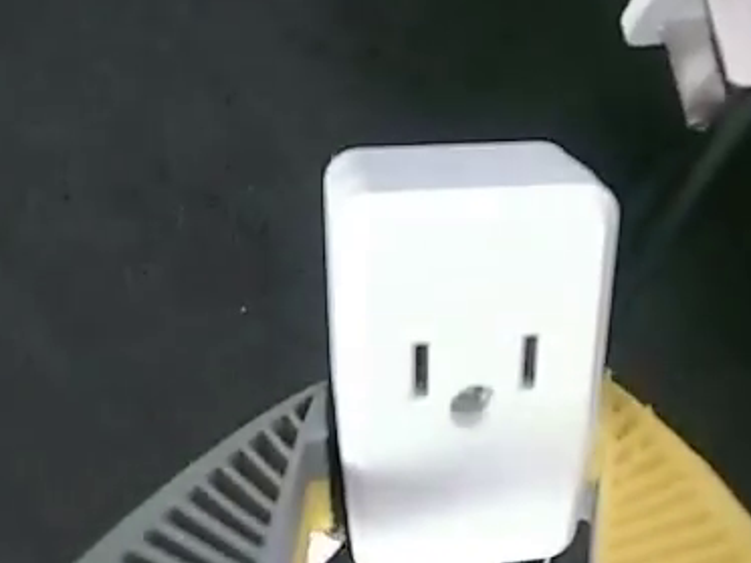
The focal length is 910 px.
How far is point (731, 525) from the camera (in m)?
0.10
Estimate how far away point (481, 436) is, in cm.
11.9
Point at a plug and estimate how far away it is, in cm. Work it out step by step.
Pixel: (467, 251)
Opposite edges: (333, 380), (603, 370)
Size in the image = √((603 − 333)² + (380 − 370)²) = 270 px
True size ≈ 3.5 cm
Distance from the camera = focal length × true size / size in the image = 910 × 3.5 / 270 = 11.8 cm
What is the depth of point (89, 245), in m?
0.21
